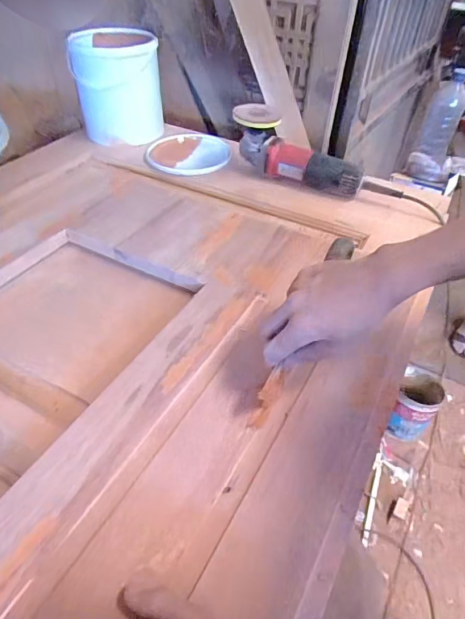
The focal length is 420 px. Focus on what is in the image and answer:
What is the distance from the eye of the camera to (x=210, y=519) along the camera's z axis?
0.354 m

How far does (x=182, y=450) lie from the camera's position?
0.398 metres

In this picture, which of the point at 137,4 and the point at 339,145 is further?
the point at 339,145

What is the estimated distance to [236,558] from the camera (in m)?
0.334

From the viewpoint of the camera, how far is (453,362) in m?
1.834

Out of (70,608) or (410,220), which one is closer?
(70,608)

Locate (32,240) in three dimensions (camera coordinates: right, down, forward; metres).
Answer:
(-0.308, -0.106, 0.643)

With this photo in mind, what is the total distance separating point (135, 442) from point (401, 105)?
2.176 metres

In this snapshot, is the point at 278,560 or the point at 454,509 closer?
the point at 278,560

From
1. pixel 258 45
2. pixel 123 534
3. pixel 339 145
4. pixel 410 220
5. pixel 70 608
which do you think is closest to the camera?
pixel 70 608

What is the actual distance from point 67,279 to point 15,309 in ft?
0.275

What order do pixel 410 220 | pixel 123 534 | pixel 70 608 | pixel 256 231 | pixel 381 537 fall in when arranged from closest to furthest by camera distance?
pixel 70 608, pixel 123 534, pixel 256 231, pixel 410 220, pixel 381 537

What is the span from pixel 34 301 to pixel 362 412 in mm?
450

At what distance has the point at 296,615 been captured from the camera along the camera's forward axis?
0.306 meters

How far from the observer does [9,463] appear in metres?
0.412

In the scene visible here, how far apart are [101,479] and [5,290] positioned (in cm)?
33.8

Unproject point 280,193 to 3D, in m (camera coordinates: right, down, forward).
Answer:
(0.091, -0.221, 0.795)

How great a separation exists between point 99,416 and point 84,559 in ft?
0.422

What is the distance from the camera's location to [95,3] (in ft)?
3.642

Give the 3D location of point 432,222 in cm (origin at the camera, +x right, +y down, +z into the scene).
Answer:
(35.1, -15.3, 73.5)

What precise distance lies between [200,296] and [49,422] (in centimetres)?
22.8

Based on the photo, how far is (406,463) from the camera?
141.1cm

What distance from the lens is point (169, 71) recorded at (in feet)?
4.136
